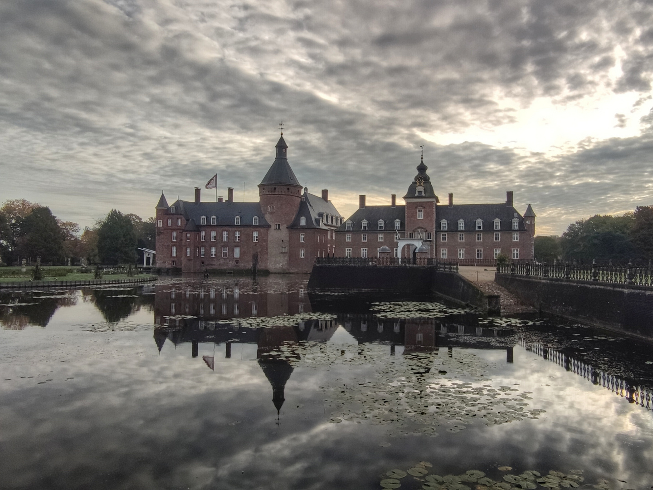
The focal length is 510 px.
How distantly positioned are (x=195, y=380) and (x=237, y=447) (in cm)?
371

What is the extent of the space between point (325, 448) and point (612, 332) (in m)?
13.1

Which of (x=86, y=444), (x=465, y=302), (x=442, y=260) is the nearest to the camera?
(x=86, y=444)

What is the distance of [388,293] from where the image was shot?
3456 cm

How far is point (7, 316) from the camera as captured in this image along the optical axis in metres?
20.3

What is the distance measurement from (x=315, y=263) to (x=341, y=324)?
21.0m

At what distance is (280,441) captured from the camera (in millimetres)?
6817

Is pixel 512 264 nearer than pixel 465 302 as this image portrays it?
No

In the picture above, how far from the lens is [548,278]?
73.1 ft

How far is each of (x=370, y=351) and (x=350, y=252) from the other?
2022 inches

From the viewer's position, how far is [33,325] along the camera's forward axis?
58.5 ft

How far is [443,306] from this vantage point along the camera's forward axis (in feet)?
80.1

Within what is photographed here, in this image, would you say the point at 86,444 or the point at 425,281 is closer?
the point at 86,444

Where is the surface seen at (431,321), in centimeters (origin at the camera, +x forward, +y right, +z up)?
(1871, 391, -286)

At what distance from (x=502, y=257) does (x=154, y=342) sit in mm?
26029

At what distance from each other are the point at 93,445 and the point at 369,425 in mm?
3644

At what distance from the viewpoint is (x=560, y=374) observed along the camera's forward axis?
10.4 metres

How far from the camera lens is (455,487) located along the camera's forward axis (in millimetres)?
5295

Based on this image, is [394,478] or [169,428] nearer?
[394,478]

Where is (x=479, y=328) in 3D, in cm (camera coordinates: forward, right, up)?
(1688, 517, -281)

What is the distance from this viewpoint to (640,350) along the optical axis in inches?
504

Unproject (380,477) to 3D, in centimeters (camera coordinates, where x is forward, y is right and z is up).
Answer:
(567, 61, -259)

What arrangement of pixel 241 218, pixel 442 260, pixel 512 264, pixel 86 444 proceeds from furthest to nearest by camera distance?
1. pixel 241 218
2. pixel 442 260
3. pixel 512 264
4. pixel 86 444
